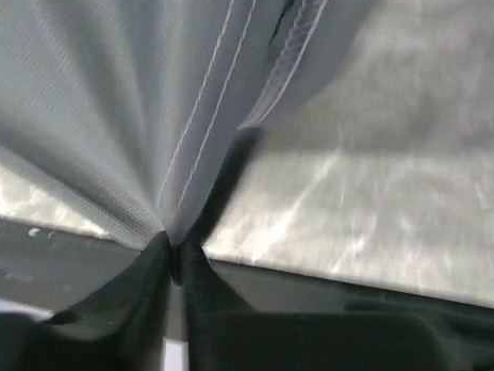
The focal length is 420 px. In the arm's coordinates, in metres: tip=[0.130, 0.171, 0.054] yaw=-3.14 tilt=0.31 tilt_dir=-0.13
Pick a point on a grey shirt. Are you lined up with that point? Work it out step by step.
Grey shirt: at (77, 63)
Going straight down, the gripper lands at: (196, 195)
Error right in the picture ≈ -0.052 m
Error up in the picture ≈ 0.040 m
Picture right, in the arm's axes = (cos(yaw), sin(yaw)) = (cos(-3.14), sin(-3.14)) = (-1.000, -0.002)
Picture up, in the arm's axes = (-sin(yaw), cos(yaw)) = (0.002, -1.000)
Move = error right × picture right + error up × picture up = -0.052 × (-1.000, -0.002) + 0.040 × (0.002, -1.000) = (0.052, -0.040) m
New position = tip + move = (0.130, 0.171) + (0.052, -0.040) = (0.182, 0.131) m
Distance to move = √(0.052² + (-0.040)²) = 0.066 m
Lined up (within 0.02 m)? 0.066 ≥ 0.02, so no
